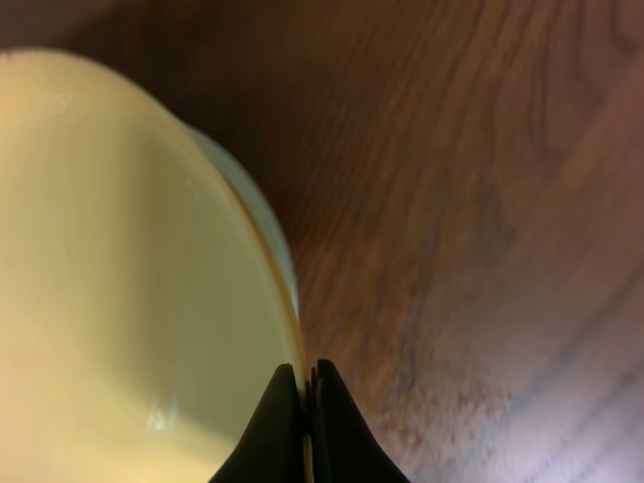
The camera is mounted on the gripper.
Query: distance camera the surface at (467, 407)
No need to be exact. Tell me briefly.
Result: The surface at (467, 407) has a depth from the camera of 19 cm.
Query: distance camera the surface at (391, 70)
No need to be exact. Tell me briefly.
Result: The surface at (391, 70) has a depth from the camera of 19 cm.
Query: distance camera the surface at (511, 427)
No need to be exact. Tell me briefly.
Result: The surface at (511, 427) has a depth from the camera of 19 cm.
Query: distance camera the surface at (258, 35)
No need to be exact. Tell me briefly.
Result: The surface at (258, 35) has a depth from the camera of 20 cm.
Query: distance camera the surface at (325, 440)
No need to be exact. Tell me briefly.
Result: The surface at (325, 440) has a depth from the camera of 6 cm.
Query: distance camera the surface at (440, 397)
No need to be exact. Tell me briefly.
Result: The surface at (440, 397) has a depth from the camera of 19 cm.
